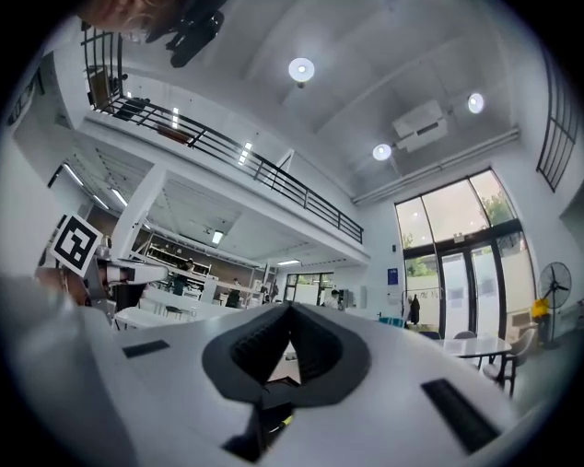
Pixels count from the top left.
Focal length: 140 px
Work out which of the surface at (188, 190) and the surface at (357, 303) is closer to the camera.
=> It looks like the surface at (188, 190) is nearer.
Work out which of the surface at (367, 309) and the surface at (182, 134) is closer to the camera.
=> It looks like the surface at (182, 134) is nearer.
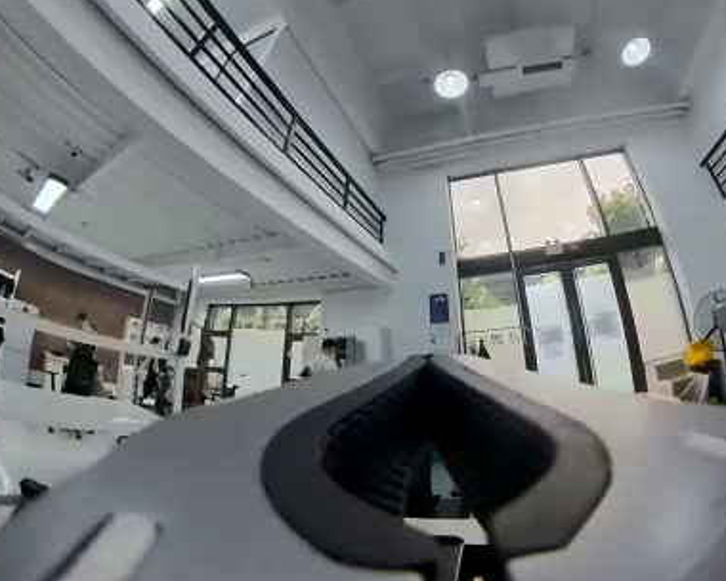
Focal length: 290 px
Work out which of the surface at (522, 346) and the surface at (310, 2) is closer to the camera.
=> It looks like the surface at (310, 2) is nearer.
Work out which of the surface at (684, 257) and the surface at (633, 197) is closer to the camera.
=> It looks like the surface at (684, 257) is nearer.
